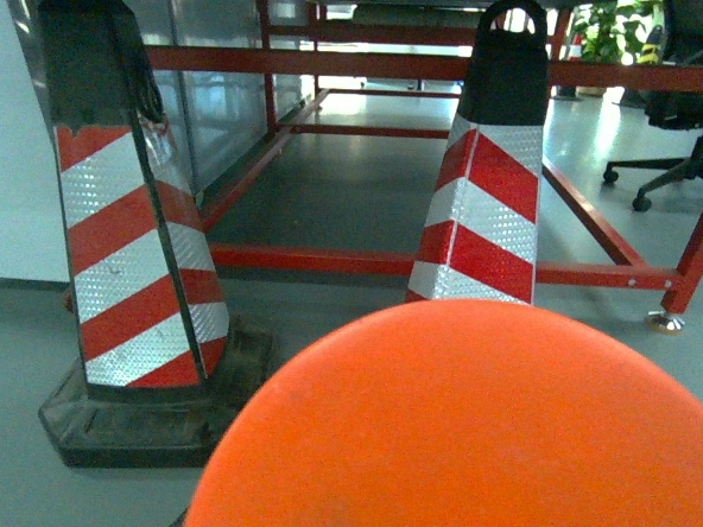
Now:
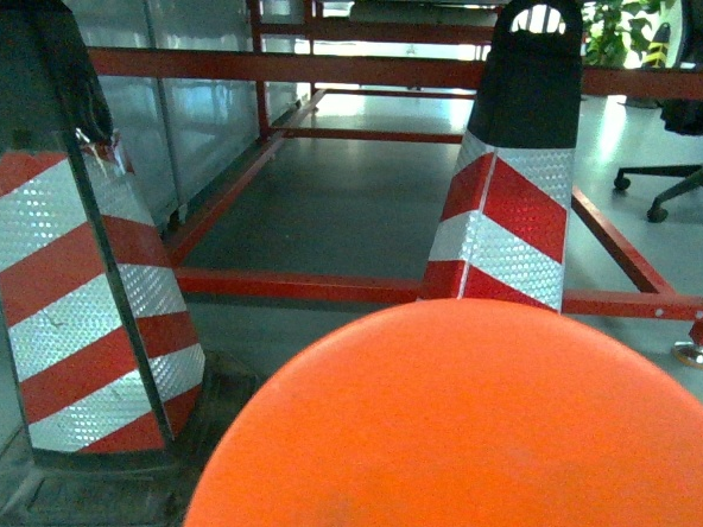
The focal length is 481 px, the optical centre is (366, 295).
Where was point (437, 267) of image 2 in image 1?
[430, 230]
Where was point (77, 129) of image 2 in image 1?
[139, 110]
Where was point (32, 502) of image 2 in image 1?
[88, 427]
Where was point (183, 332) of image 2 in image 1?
[214, 289]
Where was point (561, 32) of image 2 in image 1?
[530, 31]
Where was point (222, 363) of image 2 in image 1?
[242, 324]
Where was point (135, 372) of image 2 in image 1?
[178, 315]
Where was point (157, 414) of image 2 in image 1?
[194, 353]
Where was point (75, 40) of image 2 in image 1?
[137, 37]
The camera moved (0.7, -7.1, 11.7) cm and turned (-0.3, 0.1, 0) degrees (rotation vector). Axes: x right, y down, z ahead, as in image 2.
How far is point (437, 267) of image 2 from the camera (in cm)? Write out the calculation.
Same point in image 1: (430, 230)
Lens distortion: small
With the camera's turn undone = (430, 230) rotated by (0.3, -0.1, 0) degrees = (429, 227)
Parallax in y = 227 - 267 = -40 px
Pixels from centre = 227 - 295 = -68 px
Depth = (focal length * move down - pixels from centre * move ahead) / parallax = (481 * (-7.1) - (-68) * 11.7) / (-40) = (-3415.1 - (-795.6)) / (-40) = -2619.5 / (-40) = 65.5 cm
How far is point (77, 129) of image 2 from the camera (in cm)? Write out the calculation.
Same point in image 1: (139, 110)
Lens distortion: small
With the camera's turn undone = (139, 110) rotated by (0.3, -0.1, 0) degrees = (138, 107)
Parallax in x = 138 - 77 = 61 px
Pixels from centre = 138 - 366 = -228 px
Depth = (focal length * move right - pixels from centre * move ahead) / parallax = (481 * 0.7 - (-228) * 11.7) / 61 = (336.7 - (-2667.6)) / 61 = 3004.3 / 61 = 49.3 cm
